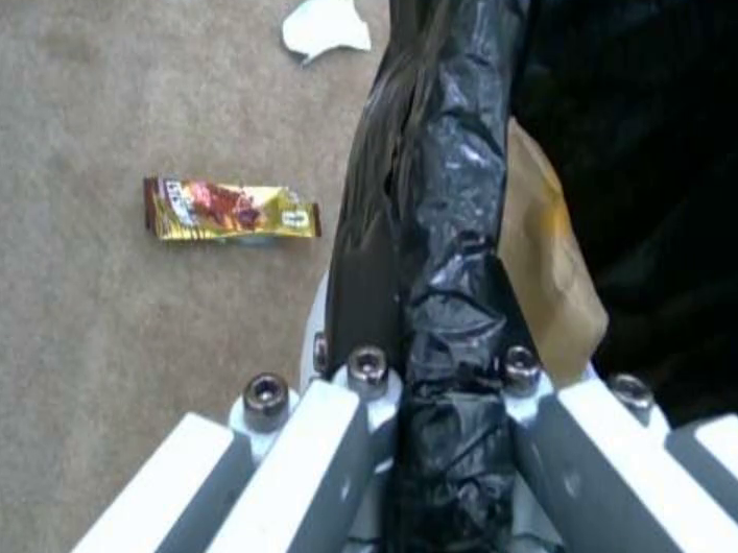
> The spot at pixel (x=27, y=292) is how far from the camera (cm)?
49.6
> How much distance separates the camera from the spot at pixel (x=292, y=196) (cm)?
63.0
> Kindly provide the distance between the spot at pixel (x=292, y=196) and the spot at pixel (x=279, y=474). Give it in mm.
568
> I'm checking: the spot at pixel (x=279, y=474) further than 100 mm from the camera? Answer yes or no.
no
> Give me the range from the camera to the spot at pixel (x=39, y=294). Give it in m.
0.500
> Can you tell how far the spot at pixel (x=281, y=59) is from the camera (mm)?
708
